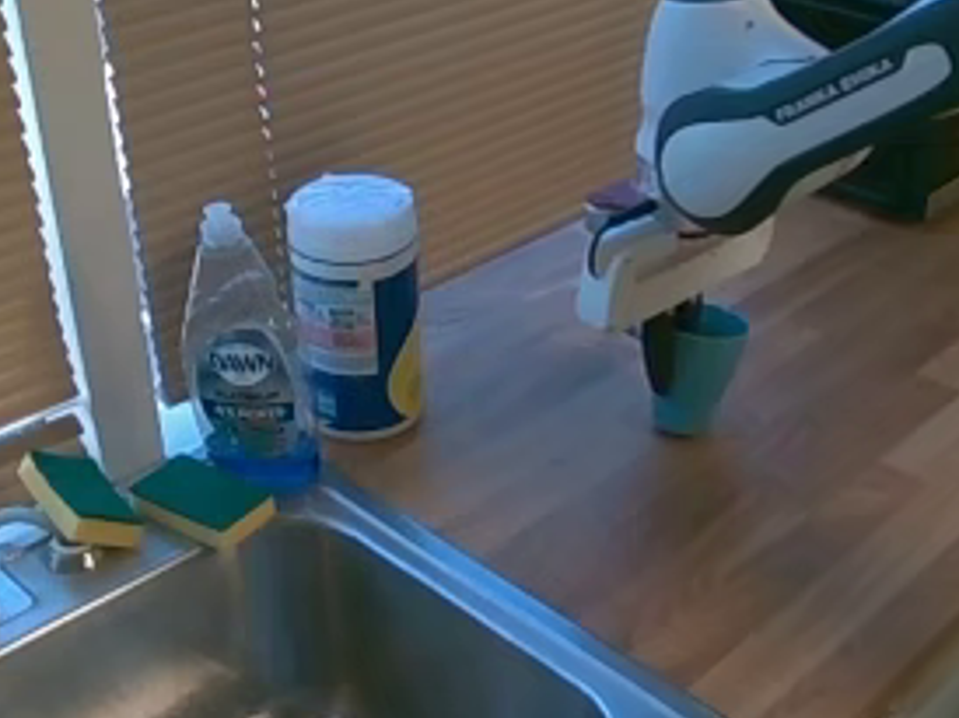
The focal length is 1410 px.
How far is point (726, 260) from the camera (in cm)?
114.3
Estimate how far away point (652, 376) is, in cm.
118.5
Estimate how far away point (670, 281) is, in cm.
110.3
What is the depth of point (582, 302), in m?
1.081
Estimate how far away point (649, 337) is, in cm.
116.1
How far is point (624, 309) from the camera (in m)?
1.079
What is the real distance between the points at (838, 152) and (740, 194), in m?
0.072
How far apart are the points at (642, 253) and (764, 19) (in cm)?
19.3
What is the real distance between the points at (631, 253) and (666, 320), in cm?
10.2
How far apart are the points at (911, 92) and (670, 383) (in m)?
0.412
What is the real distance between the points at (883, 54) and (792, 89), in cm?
6.2
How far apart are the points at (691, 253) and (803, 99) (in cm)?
26.3
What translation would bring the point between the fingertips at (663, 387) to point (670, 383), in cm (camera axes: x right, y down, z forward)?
0.4, -0.3, -1.6
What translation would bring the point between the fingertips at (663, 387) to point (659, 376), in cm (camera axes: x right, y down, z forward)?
-0.6, -0.9, -1.9
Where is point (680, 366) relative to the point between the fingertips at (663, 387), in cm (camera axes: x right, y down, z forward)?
1.2, -1.8, -1.7
